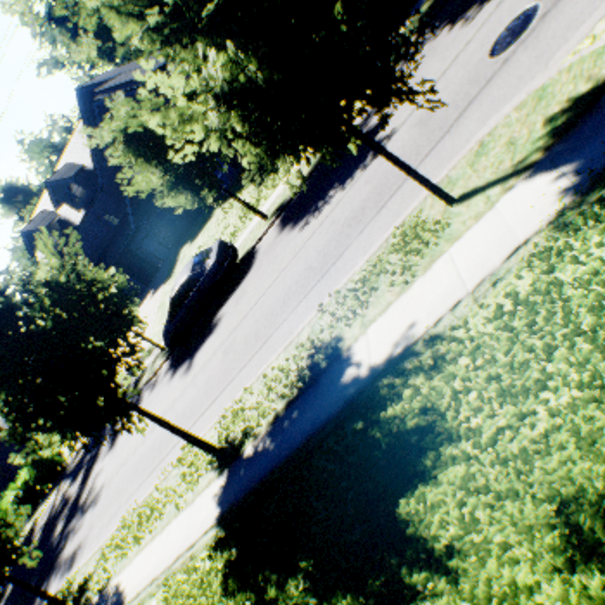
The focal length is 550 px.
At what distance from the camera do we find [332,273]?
38.7ft

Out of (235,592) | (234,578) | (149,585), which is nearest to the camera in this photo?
(235,592)

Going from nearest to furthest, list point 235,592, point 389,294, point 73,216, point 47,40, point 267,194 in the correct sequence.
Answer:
point 235,592, point 389,294, point 267,194, point 73,216, point 47,40

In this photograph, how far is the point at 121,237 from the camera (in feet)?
130

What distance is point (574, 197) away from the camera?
634cm

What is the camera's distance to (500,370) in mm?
5765

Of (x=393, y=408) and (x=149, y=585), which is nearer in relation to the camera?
(x=393, y=408)

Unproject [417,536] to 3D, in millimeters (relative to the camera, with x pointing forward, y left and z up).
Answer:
(5234, -988, -2065)

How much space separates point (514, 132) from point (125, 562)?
12.0 m

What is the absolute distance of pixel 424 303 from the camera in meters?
7.82

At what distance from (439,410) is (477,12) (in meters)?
10.7

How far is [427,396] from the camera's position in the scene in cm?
654

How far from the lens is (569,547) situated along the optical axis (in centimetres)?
392

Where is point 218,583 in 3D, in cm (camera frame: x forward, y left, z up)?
(830, 127, -409)

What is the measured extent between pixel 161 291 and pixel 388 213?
25.5 meters

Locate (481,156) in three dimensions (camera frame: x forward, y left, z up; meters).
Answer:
(8.71, -2.69, 2.27)

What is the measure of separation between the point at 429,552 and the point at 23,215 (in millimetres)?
70947

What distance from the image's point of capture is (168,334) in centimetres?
2118

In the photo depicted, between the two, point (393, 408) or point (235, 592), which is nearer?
point (393, 408)

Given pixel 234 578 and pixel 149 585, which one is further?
pixel 149 585

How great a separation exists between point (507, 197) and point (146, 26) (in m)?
5.21

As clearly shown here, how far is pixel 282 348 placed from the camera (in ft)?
38.1

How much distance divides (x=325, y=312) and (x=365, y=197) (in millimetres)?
3386
